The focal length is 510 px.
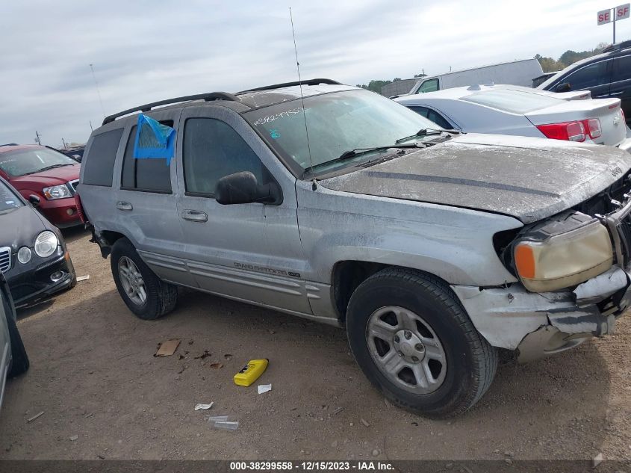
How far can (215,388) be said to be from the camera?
3572 millimetres

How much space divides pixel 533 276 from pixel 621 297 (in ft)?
1.60

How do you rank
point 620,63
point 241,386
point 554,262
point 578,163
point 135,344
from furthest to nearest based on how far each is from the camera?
point 620,63, point 135,344, point 241,386, point 578,163, point 554,262

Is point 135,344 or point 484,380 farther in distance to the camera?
point 135,344

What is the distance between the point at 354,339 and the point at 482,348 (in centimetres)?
77

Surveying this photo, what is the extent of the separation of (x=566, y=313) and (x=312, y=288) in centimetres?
146

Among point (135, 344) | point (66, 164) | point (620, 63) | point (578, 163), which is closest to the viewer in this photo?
point (578, 163)

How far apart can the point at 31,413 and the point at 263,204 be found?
2333 millimetres

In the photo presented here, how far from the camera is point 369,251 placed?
275cm

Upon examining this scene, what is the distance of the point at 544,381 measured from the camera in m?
2.99

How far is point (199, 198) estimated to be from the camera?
3.79 metres

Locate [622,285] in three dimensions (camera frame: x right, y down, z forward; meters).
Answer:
(1.44, 0.23, 2.37)

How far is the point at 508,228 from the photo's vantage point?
7.56 feet

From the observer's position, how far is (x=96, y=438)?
3252 mm

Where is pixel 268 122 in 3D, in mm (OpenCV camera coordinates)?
(-326, -791, 3498)

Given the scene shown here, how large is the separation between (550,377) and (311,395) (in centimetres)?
147

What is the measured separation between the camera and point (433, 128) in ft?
13.4

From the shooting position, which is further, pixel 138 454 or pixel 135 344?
pixel 135 344

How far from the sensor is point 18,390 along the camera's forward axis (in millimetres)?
4090

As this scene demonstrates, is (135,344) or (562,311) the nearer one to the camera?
(562,311)

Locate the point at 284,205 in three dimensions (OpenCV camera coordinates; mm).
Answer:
(-192, -192, 3176)

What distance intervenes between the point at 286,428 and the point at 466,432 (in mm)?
1026

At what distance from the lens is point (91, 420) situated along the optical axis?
3471 mm
